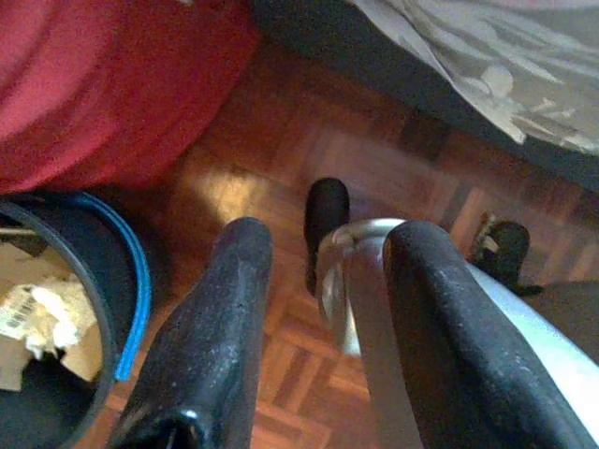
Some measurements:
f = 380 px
i need the depth for the bin at x=56, y=309
Use cm. That's 41.4cm.
Which of the wood floor at x=282, y=141 and the spot at pixel x=51, y=319 is at the front, depth-wise? Looks like the spot at pixel x=51, y=319.
Depth estimate for the spot at pixel x=482, y=327, please. Use cm. I'd estimate 6.1cm.
Could you estimate how far the spot at pixel x=287, y=120 is from the camera in cm? The spot at pixel x=287, y=120 sits about 60.1cm away.
What depth does the camera see the spot at pixel x=75, y=334 at in cm? Somewhere near 41.3cm.
